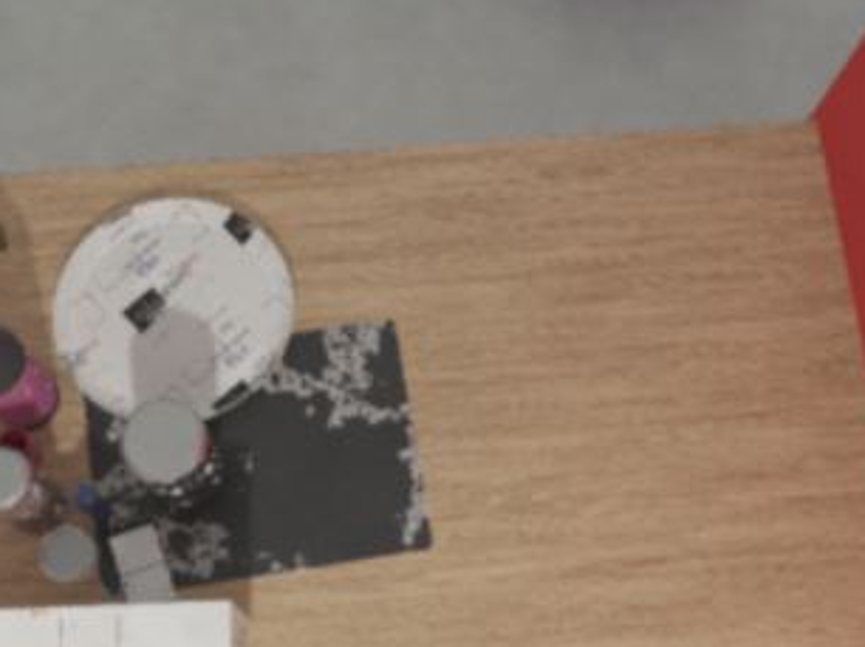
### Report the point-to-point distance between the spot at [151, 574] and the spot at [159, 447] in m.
0.14 meters

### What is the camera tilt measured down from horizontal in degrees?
70°

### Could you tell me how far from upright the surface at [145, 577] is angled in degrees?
90°

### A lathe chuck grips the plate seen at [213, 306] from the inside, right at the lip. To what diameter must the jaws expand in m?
0.23 meters

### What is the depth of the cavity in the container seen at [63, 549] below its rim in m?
0.02 meters

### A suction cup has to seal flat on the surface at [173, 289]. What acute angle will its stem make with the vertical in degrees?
0°

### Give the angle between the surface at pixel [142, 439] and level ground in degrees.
0°

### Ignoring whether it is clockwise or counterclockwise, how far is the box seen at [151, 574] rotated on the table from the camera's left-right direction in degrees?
69°

